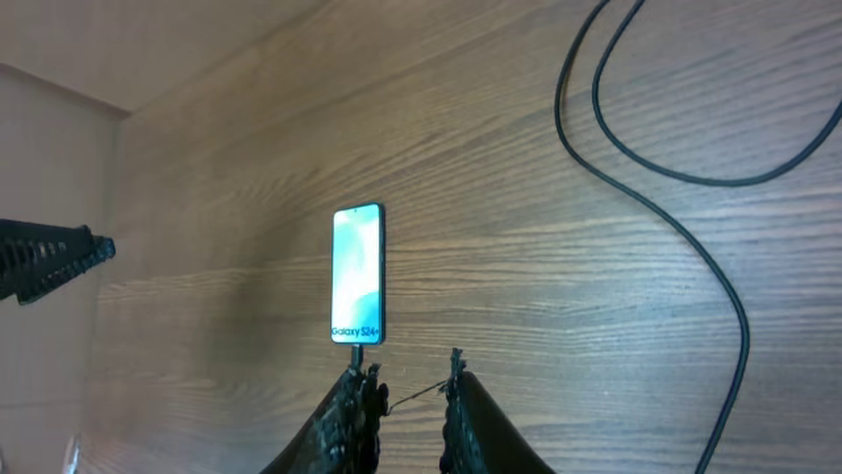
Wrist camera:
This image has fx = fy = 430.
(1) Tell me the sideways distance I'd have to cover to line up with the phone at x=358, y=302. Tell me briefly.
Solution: Around 6.9 cm left.
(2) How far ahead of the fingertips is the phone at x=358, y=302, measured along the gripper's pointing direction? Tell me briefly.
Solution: 33.6 cm or so.
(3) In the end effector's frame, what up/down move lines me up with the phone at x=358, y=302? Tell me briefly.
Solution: The gripper should go 19.8 cm down.
